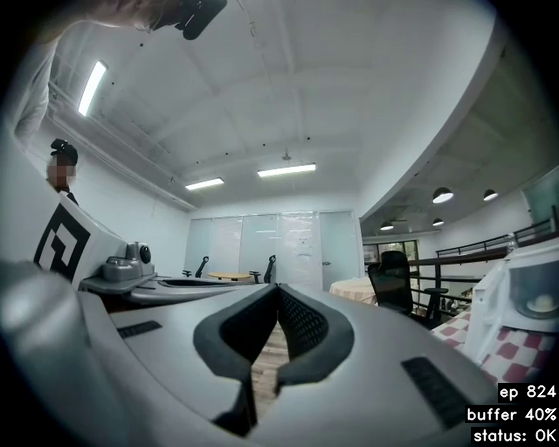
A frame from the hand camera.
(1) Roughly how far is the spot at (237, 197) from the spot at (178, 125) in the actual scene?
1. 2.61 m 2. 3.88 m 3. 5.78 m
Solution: 1
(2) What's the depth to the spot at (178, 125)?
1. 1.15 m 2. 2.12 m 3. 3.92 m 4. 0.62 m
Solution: 2
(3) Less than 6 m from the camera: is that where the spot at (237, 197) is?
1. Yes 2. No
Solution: 1
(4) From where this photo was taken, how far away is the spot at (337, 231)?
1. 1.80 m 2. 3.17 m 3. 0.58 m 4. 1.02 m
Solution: 2
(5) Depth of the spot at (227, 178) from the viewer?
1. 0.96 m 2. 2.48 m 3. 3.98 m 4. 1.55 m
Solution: 3
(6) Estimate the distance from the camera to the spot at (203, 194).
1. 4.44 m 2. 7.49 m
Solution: 1
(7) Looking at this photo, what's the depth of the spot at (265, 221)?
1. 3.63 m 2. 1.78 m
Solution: 1
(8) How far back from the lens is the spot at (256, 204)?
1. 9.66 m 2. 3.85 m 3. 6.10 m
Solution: 2
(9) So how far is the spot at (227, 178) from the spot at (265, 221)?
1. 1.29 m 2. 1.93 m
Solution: 2
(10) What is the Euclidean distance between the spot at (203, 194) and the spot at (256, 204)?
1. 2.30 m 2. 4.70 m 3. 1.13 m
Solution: 1
